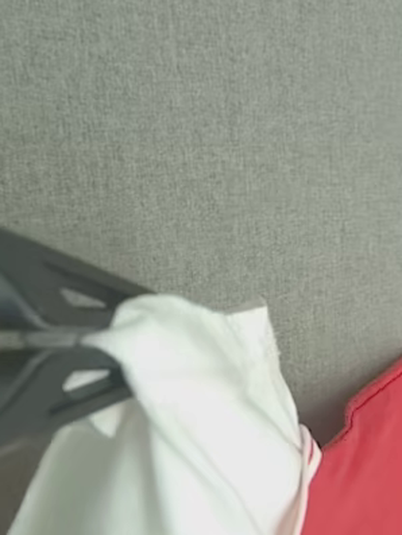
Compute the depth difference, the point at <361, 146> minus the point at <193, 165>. 0.076 m
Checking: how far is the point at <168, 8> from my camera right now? 0.262 m
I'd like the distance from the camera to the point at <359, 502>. 0.298 m
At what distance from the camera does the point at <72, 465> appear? 0.138 m
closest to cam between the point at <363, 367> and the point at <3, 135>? the point at <3, 135>
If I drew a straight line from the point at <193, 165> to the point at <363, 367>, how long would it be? 0.150 m
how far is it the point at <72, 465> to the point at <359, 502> 0.200 m
